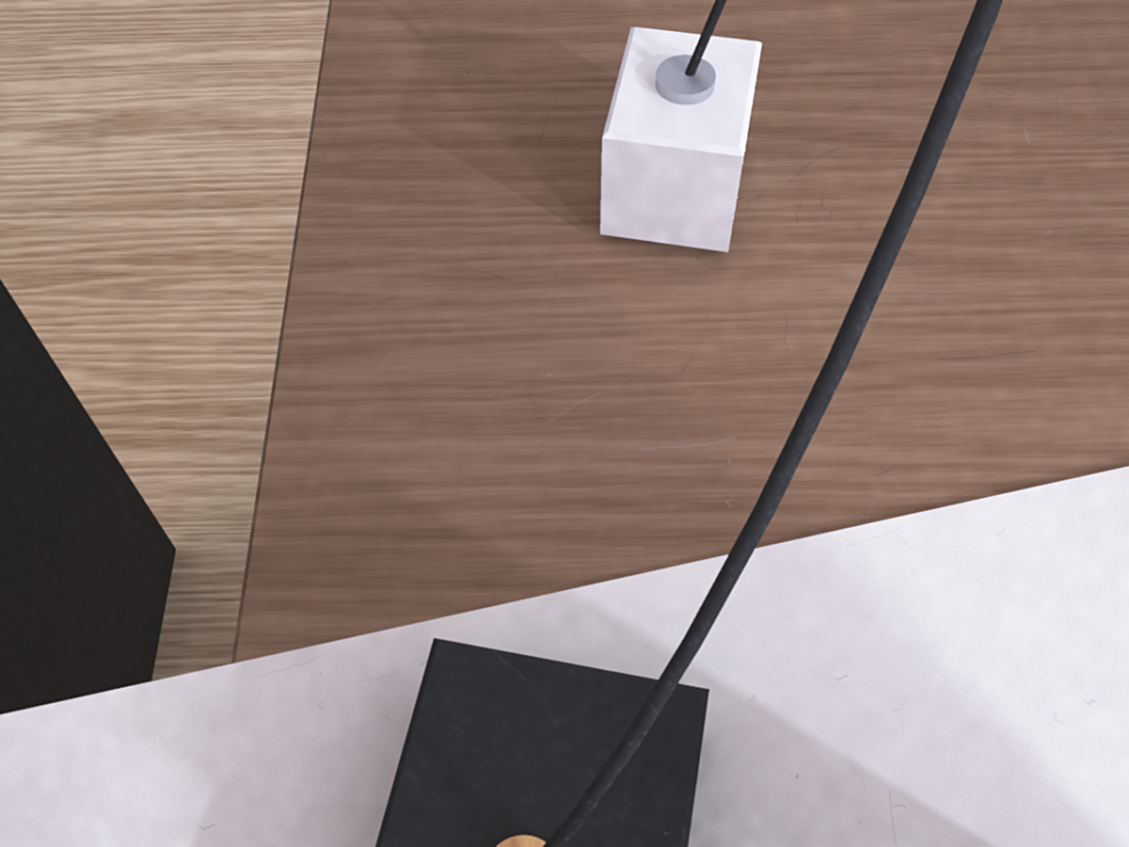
Measured from the camera, pixel (504, 554) is 40 cm away.
The scene depth at pixel (906, 470) is 41 cm.
The range from the camera to pixel (592, 179) is 50 cm.
Seen from the camera, pixel (907, 432) lies at a depth of 42 cm.
The distance from the camera to pixel (503, 796) comes out to 31 cm.
